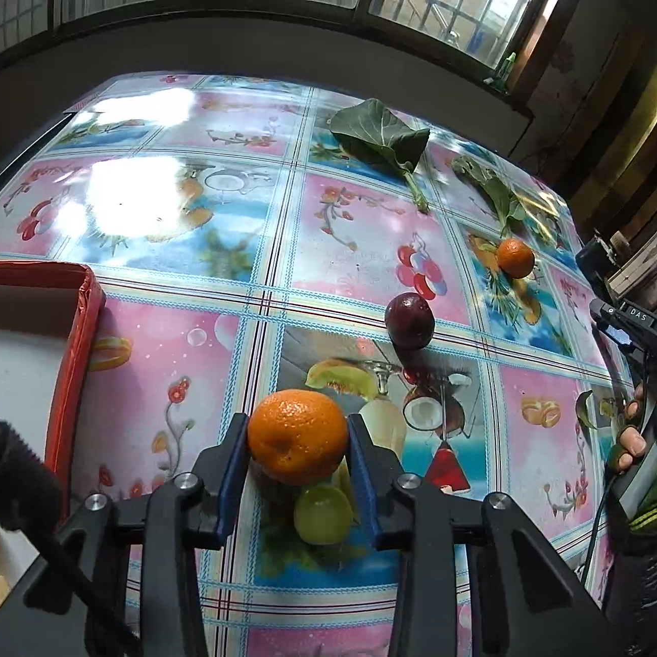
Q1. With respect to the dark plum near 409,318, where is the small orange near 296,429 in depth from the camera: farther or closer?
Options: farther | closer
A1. closer

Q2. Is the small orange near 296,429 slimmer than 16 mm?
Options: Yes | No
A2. No

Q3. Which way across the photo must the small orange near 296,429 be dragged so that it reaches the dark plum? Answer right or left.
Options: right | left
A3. right

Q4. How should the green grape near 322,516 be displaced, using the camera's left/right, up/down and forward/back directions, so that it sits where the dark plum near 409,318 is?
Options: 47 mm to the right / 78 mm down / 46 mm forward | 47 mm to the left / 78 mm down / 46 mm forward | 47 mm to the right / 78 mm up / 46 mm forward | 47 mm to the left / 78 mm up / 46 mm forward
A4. 47 mm to the right / 78 mm up / 46 mm forward

